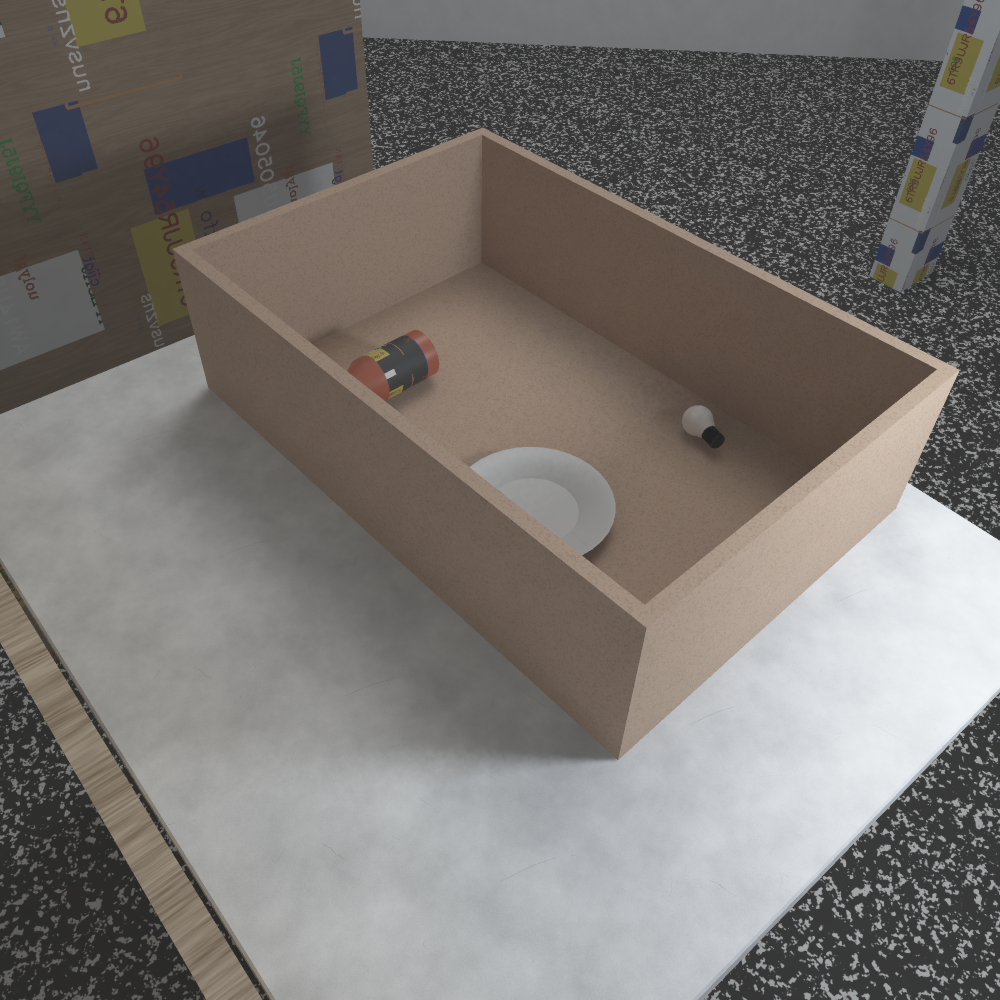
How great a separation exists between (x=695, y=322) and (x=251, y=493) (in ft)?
1.58

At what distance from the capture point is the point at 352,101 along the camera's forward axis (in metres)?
1.40

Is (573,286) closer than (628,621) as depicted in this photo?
No

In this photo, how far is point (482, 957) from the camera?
24.81 inches

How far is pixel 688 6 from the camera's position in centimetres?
348.8

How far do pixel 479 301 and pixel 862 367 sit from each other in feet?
1.55

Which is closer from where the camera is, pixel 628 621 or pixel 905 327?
pixel 628 621

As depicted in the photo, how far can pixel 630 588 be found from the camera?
846 mm

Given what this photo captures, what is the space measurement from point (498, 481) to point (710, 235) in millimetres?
1980

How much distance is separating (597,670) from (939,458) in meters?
1.64

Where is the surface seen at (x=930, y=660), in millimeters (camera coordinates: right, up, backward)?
(363, -135, -802)

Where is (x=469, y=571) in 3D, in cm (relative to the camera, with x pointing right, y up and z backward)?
(-2.5, -5.8, -76.6)

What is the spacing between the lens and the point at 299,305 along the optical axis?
104.1cm

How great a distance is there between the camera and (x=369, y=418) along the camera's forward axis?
76.6 centimetres

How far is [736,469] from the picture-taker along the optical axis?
954 mm

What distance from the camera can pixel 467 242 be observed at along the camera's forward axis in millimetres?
1172

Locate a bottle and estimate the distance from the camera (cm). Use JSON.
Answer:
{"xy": [397, 365], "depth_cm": 98.9}

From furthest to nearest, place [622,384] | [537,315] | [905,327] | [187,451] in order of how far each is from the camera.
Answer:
[905,327]
[537,315]
[622,384]
[187,451]
